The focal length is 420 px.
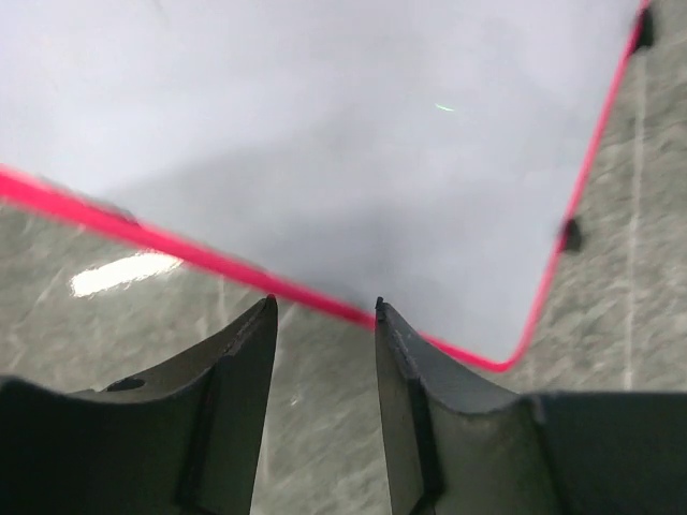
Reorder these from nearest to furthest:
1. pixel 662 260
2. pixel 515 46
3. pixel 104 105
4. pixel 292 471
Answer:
pixel 104 105 → pixel 292 471 → pixel 515 46 → pixel 662 260

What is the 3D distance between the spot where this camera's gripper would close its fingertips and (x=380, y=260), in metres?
0.12

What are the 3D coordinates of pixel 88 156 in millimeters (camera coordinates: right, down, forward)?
(-143, -59, 235)

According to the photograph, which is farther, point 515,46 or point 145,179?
point 515,46

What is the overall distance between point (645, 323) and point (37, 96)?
0.42 metres

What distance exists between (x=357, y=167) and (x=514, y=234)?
0.12 meters

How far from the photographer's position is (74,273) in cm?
24.0

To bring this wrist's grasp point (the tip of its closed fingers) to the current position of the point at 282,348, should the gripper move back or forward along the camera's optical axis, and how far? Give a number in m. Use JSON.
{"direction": "forward", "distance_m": 0.111}

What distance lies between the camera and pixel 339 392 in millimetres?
266

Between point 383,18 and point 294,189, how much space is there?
12.6 centimetres

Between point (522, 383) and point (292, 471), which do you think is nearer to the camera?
point (292, 471)

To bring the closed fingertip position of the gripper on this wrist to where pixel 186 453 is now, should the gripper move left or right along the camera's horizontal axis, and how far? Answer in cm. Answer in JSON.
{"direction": "left", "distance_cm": 1.8}

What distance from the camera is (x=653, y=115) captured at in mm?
306

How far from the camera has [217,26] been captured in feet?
0.82

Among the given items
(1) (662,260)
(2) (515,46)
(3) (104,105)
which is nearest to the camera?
(3) (104,105)

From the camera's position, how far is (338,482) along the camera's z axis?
266 mm

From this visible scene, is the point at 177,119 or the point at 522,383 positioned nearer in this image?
the point at 177,119

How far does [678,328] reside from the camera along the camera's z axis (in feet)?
1.02

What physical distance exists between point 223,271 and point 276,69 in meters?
0.13

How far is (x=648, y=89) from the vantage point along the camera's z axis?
30.6 cm

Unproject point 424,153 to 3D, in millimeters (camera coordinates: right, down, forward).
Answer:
(54, -69, 274)

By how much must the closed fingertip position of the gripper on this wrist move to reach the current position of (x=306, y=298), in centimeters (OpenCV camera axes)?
(-1.6, 0.6, 11.3)

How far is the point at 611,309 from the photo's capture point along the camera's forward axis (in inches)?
11.80

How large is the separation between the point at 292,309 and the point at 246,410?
0.522 feet

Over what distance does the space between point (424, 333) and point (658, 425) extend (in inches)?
9.66

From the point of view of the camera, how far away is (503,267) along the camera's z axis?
0.28 meters

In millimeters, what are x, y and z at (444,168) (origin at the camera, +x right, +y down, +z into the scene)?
(68, -60, 276)
